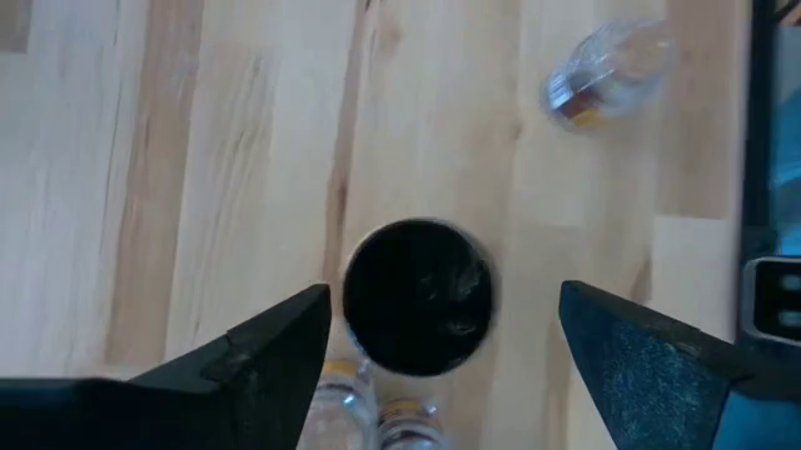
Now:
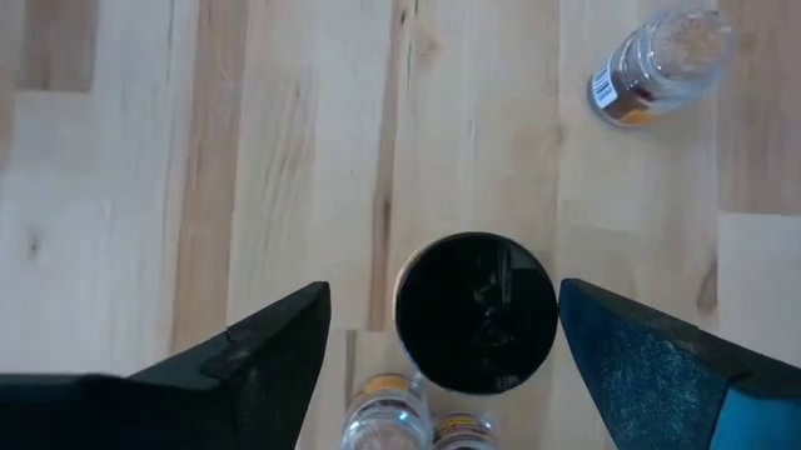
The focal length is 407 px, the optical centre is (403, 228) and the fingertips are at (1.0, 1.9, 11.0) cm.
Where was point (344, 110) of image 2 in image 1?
[304, 93]
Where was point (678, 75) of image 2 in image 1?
[626, 81]
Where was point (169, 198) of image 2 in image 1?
[113, 171]
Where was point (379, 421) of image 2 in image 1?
[325, 404]
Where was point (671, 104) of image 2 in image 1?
[618, 108]
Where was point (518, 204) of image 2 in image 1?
[472, 196]
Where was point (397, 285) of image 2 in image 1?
[346, 268]
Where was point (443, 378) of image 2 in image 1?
[391, 363]
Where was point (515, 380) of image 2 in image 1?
[458, 361]
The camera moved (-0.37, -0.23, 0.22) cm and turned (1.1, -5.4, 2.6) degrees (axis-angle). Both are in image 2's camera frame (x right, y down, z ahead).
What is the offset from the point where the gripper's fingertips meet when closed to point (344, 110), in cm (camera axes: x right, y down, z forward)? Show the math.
Same point in image 1: (304, 93)
Lens distortion: small
Corrected for the turn = (304, 93) rotated by (-1.1, 5.4, -2.6) degrees = (339, 108)
Shift in x = 339 - 344 = -5 px, too small to triangulate
Depth by eye: about 22.4 cm
Right of the camera = (x - centre x) * depth / focal length = (344 - 403) * 22.4 / 407 = -3.2 cm
Down from the camera = (y - centre y) * depth / focal length = (110 - 228) * 22.4 / 407 = -6.5 cm
From the fingertips = (right, down, depth) - fingertips = (-3.2, -6.5, 22.4) - (1.0, 1.9, 11.0) = (-4.2, -8.4, 11.4) cm
Between the fingers? no
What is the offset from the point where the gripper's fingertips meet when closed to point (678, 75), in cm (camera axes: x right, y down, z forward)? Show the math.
Same point in image 1: (626, 81)
Lens distortion: small, but the point shifts too little to triangulate reliably
Depth by eye: about 16.7 cm
Right of the camera: about 11.5 cm
Down from the camera: about -6.4 cm
From the fingertips = (right, down, depth) - fingertips = (11.5, -6.4, 16.7) - (1.0, 1.9, 11.0) = (10.5, -8.3, 5.7) cm
Between the fingers? no
